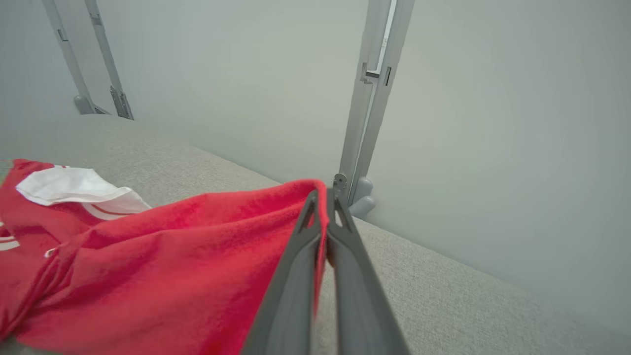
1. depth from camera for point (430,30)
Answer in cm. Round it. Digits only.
41
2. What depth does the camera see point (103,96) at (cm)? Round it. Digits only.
94
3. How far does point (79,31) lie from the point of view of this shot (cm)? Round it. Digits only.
81
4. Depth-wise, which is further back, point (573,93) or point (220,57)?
point (220,57)
